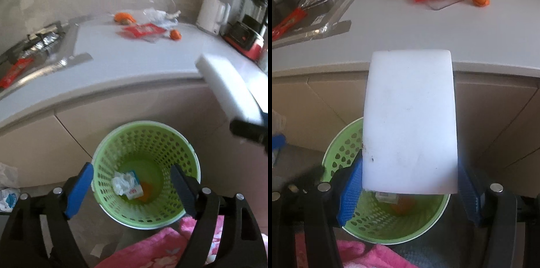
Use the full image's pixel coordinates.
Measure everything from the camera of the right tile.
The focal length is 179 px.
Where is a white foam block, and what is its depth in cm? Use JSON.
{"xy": [410, 120], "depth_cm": 10.9}
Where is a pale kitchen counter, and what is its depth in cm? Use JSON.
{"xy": [497, 33], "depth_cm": 24.6}
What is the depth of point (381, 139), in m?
0.11
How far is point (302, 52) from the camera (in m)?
0.29
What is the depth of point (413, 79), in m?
0.12
